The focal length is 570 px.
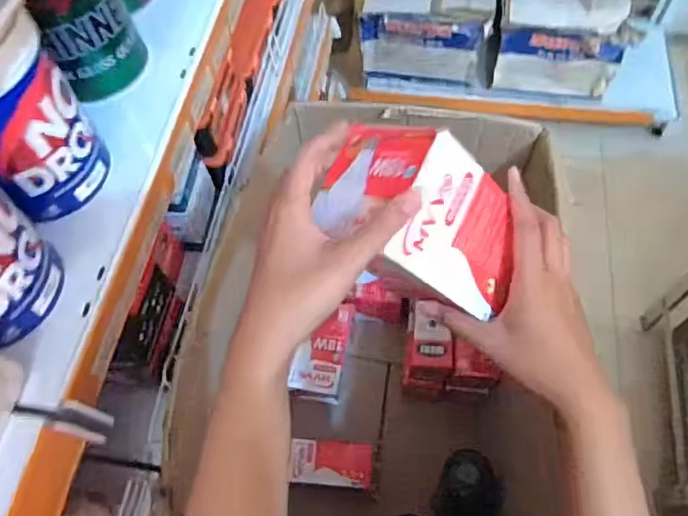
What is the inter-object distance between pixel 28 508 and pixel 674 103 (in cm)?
195.0

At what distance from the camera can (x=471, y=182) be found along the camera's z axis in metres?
0.346

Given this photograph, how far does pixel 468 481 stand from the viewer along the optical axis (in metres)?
0.725

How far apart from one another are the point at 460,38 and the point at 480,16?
0.078m

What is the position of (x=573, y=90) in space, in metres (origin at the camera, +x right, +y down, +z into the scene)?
(0.701, -0.512, 1.723)

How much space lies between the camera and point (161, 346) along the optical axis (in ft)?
1.882

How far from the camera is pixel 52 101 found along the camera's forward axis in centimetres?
40.1

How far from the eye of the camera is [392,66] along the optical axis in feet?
5.663

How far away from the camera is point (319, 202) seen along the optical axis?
0.376 metres

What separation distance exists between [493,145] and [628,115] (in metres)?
1.250

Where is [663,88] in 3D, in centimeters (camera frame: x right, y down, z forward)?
(98.3, -52.1, 173.1)

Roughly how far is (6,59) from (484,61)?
154.7 centimetres

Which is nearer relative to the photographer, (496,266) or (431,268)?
(431,268)

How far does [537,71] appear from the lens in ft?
5.563

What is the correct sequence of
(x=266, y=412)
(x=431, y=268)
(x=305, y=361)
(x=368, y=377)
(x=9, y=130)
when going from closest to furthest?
(x=266, y=412), (x=431, y=268), (x=9, y=130), (x=305, y=361), (x=368, y=377)

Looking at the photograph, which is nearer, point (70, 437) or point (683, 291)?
point (70, 437)

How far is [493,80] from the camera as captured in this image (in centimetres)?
175.5

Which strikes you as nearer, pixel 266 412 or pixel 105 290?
pixel 266 412

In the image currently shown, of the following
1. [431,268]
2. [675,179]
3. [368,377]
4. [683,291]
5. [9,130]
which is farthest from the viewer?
[675,179]

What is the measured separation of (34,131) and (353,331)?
682 millimetres

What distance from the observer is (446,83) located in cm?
177.9

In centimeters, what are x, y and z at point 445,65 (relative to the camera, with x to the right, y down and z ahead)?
(31.0, -58.4, 171.8)

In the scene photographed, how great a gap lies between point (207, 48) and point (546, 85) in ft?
4.703
